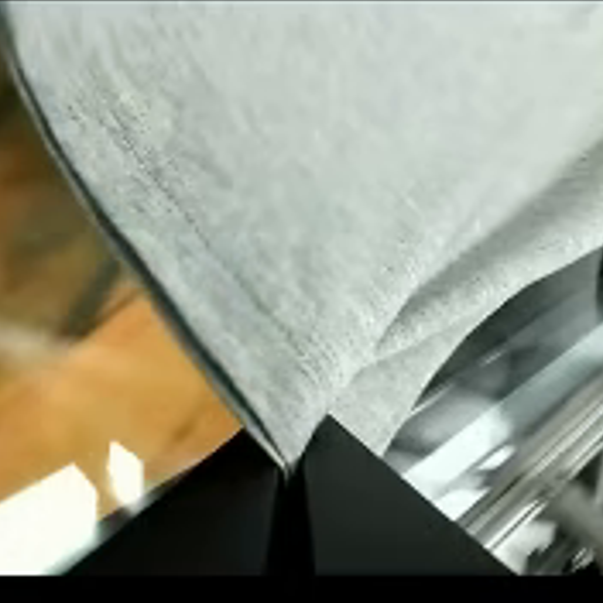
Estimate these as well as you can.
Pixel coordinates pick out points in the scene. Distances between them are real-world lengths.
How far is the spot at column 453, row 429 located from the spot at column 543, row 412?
11.8 cm
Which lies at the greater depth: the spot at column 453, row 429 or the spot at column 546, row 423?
the spot at column 546, row 423
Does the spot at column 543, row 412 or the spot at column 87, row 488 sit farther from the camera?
the spot at column 543, row 412
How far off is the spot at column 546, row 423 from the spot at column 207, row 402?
35.8 cm
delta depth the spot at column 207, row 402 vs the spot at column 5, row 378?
6.6 cm
